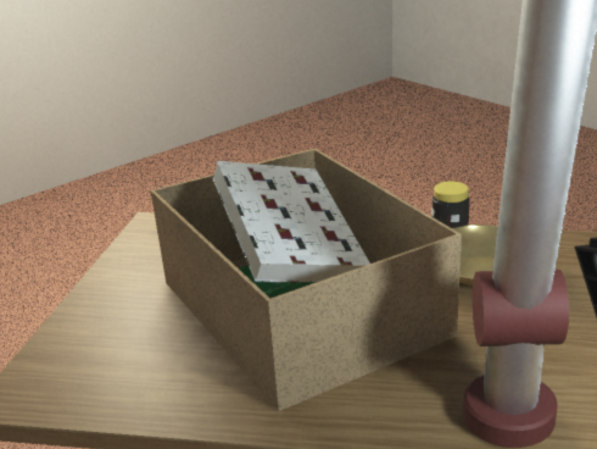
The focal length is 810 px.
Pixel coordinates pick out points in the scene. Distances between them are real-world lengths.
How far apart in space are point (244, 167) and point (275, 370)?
369 mm

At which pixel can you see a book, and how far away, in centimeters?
(286,222), 117.4 centimeters

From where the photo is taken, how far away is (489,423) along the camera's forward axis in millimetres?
953

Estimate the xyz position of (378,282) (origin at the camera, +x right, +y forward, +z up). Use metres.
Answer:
(0.105, 1.055, -0.076)

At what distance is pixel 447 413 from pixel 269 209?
0.39 metres

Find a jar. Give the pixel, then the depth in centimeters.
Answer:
(451,204), 139.0 centimeters

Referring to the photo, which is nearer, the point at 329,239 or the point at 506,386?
the point at 506,386

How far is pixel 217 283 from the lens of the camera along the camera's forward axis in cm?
112.8

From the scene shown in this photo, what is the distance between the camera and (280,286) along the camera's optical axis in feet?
4.35

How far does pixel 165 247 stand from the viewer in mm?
1310

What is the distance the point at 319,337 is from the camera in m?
1.04

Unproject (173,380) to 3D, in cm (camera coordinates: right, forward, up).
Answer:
(-17.4, 112.8, -21.7)

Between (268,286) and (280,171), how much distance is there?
7.48 inches

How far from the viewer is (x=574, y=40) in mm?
702

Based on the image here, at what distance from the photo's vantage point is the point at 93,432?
1.04 meters

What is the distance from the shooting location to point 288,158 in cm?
139.1

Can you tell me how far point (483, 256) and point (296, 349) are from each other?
485 millimetres

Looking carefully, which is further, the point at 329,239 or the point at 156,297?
the point at 156,297
